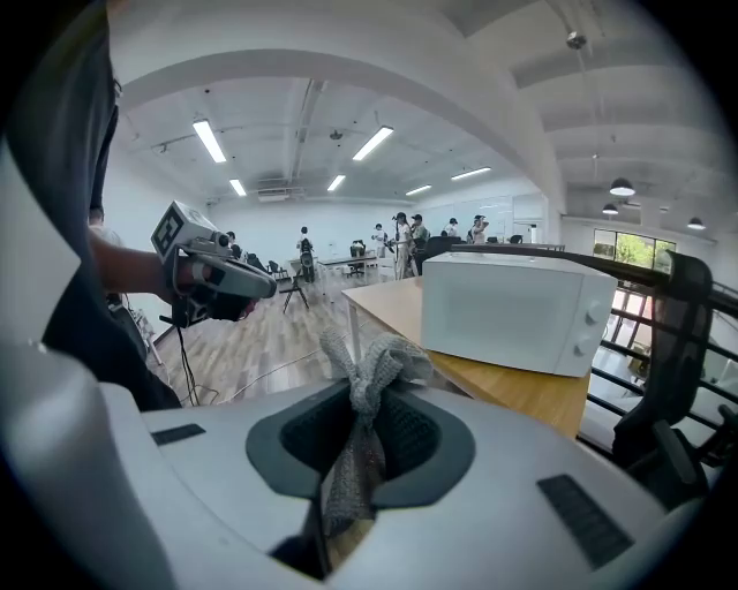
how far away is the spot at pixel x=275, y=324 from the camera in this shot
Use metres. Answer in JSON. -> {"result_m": 2.56}
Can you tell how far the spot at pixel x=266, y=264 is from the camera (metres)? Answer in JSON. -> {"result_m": 5.14}
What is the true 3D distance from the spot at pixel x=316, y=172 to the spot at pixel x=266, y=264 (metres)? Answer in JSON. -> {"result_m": 3.24}
